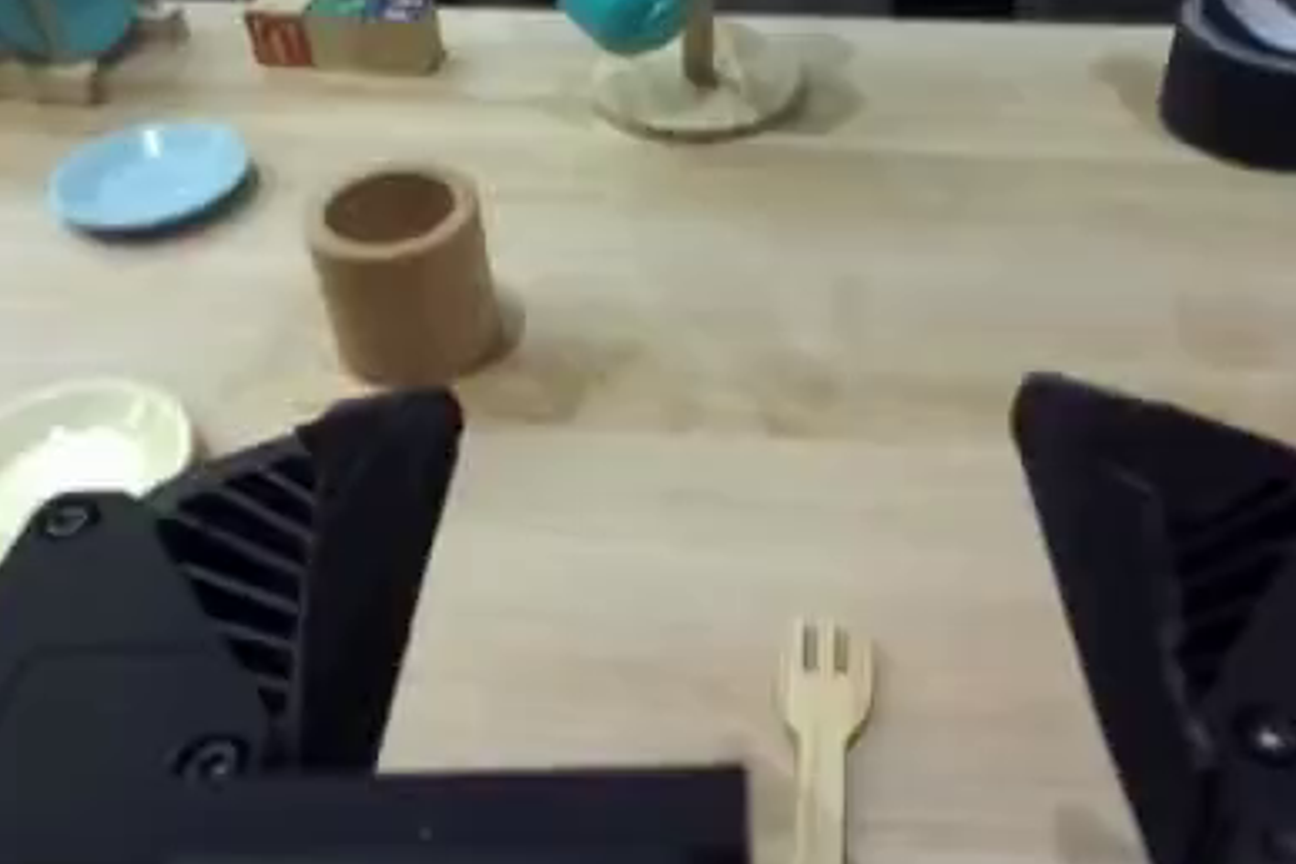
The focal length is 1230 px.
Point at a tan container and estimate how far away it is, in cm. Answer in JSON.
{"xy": [403, 272], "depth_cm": 39.3}
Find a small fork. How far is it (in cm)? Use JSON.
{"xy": [815, 738], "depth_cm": 31.3}
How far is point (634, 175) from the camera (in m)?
0.527
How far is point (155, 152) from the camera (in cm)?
53.5
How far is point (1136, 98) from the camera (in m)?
0.576
